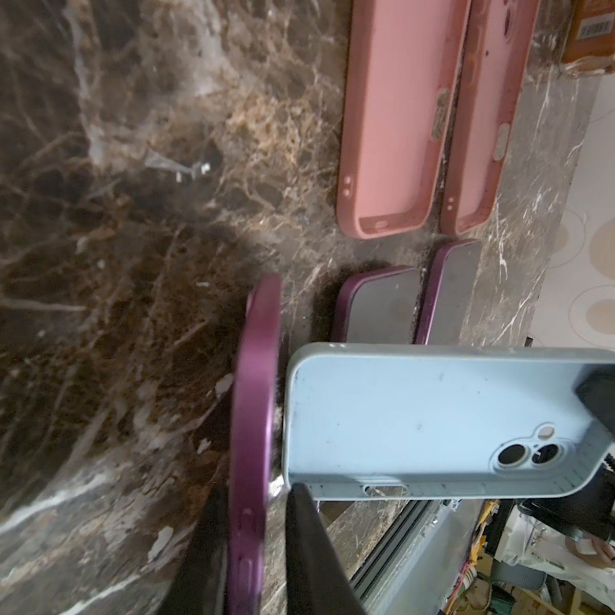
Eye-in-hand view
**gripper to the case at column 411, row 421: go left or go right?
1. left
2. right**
2.

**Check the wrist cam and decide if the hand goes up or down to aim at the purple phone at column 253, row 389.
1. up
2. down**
1.

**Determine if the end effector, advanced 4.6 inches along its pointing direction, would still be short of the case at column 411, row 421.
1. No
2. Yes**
1.

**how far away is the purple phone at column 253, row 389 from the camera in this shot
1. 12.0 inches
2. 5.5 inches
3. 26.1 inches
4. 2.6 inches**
4.

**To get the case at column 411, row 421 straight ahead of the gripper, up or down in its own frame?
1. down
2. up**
1.

